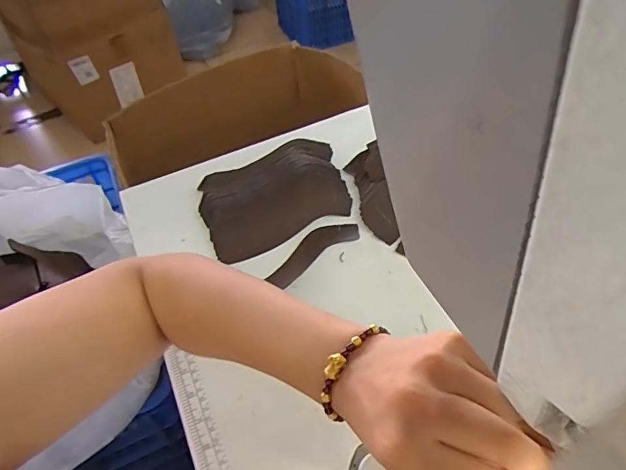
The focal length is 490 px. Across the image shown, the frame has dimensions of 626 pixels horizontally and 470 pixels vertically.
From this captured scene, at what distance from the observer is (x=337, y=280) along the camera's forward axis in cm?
52.8

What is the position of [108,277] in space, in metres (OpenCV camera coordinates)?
(-0.136, 0.028, 0.325)

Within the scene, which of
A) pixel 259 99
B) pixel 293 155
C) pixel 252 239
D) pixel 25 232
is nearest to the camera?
pixel 252 239

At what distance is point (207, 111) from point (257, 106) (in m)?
0.11

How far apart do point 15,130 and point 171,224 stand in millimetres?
1919

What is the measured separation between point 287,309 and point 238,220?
29.2 cm

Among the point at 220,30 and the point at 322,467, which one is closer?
the point at 322,467

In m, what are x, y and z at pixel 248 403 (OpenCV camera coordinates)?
(-0.057, 0.148, 0.431)

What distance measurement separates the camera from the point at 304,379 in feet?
0.89

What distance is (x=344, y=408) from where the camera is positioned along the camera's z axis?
0.24 metres

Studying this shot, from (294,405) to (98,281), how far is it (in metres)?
0.20

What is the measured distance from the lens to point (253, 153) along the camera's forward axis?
64.3 centimetres

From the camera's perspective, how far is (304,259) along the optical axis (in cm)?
53.8

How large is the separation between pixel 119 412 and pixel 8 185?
0.53 meters

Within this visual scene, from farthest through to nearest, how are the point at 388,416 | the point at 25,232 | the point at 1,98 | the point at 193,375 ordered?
the point at 1,98 > the point at 25,232 > the point at 193,375 > the point at 388,416

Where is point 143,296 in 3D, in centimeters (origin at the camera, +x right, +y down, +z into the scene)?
(-11.5, 4.2, 33.3)

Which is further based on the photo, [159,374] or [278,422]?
[159,374]

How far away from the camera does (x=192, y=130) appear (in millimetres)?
1069

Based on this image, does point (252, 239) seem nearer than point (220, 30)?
Yes

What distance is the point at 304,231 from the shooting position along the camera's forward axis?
22.19 inches

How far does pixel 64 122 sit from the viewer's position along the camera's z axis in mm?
2085

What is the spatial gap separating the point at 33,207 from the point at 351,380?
2.320 feet

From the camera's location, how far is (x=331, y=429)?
412mm
